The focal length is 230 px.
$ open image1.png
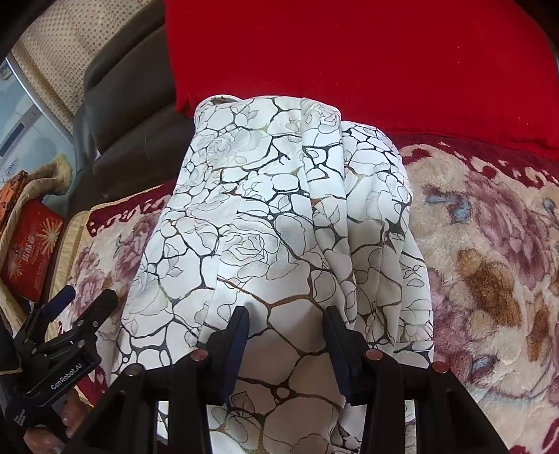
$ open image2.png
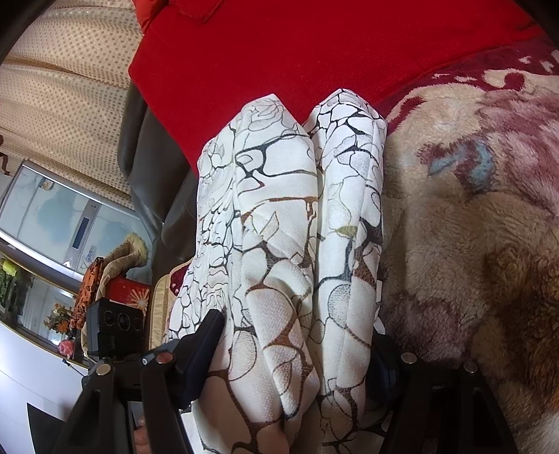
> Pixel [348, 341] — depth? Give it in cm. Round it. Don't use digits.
seven centimetres
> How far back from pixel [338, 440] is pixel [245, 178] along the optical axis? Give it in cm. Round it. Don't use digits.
six centimetres
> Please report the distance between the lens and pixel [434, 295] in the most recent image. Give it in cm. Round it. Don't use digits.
eight centimetres
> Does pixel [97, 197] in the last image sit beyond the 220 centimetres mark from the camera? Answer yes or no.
no
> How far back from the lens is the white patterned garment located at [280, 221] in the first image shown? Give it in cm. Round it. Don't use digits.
fourteen centimetres
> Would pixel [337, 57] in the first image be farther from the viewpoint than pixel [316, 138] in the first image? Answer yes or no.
yes
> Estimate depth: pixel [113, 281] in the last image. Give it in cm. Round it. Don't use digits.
sixty-eight centimetres
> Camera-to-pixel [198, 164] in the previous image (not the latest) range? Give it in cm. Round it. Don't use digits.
twenty-one centimetres
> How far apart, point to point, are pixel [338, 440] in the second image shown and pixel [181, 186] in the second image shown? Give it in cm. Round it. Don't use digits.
sixty-two centimetres
